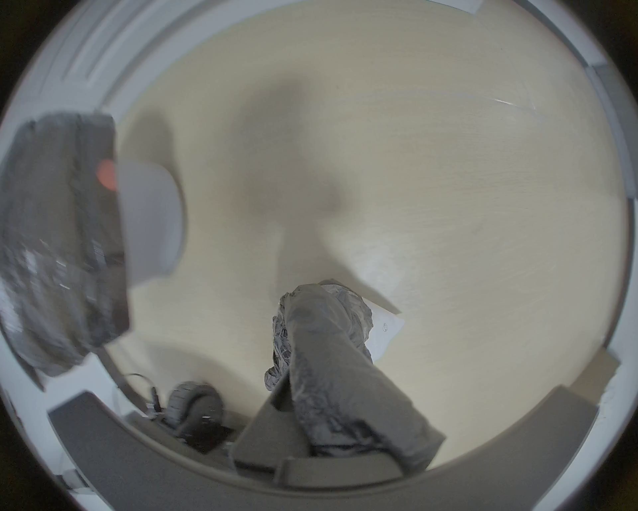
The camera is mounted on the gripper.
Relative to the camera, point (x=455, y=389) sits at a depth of 21.6 cm.
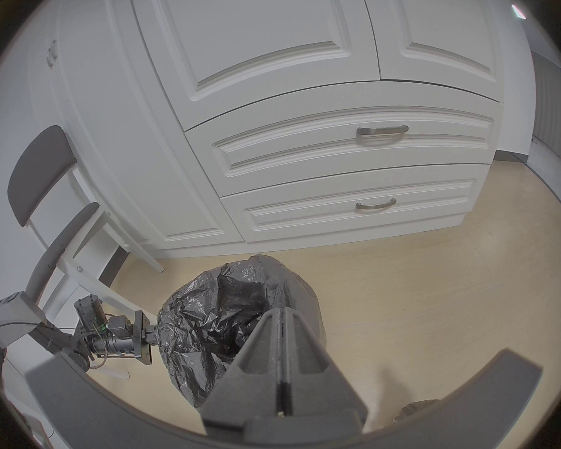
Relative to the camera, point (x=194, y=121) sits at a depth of 27.5 cm.
